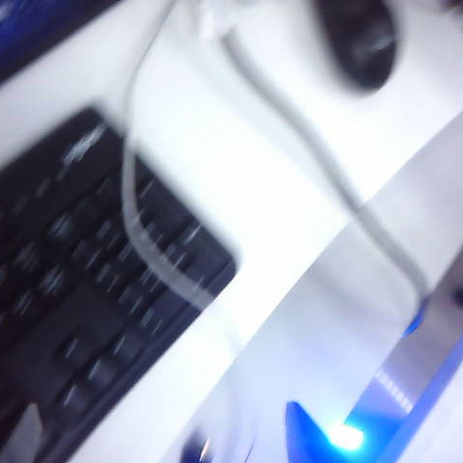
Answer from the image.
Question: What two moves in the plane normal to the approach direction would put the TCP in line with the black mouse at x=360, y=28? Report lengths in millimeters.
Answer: 128 right, 53 up

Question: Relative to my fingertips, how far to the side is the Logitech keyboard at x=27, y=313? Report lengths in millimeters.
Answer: 89 left

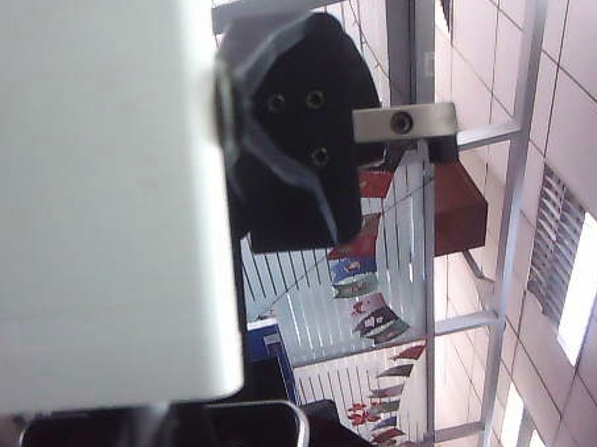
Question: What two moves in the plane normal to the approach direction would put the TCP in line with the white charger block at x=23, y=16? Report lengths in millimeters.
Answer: 15 left, 56 up

